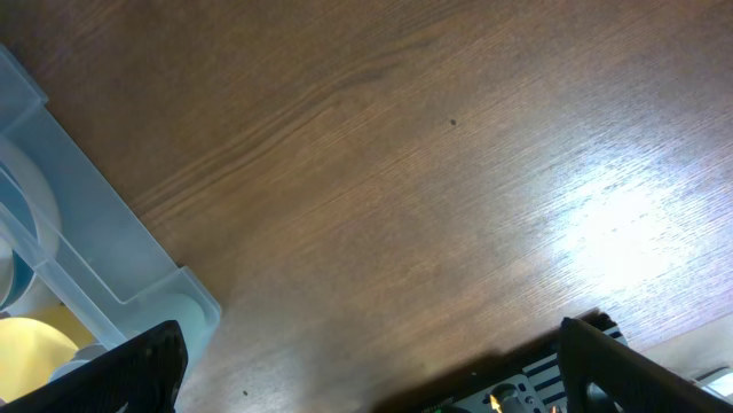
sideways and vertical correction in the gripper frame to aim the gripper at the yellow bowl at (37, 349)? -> left 31.8 centimetres, down 20.4 centimetres
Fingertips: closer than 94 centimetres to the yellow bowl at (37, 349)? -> yes
